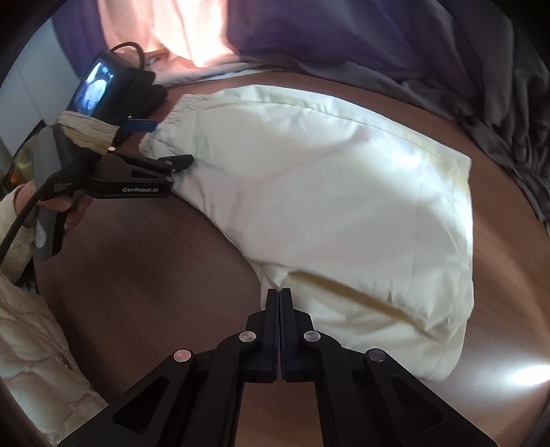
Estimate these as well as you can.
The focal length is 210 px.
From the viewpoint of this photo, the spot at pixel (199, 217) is 195mm away.
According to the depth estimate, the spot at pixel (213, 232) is 186mm from the camera.
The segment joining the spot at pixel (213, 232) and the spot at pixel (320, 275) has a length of 101mm.
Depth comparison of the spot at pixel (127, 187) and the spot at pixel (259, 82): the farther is the spot at pixel (259, 82).
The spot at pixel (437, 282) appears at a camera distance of 128mm.
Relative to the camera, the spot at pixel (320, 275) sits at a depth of 142mm.
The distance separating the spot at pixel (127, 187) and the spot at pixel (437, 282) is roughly 259mm.
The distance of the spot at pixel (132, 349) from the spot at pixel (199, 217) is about 145mm.
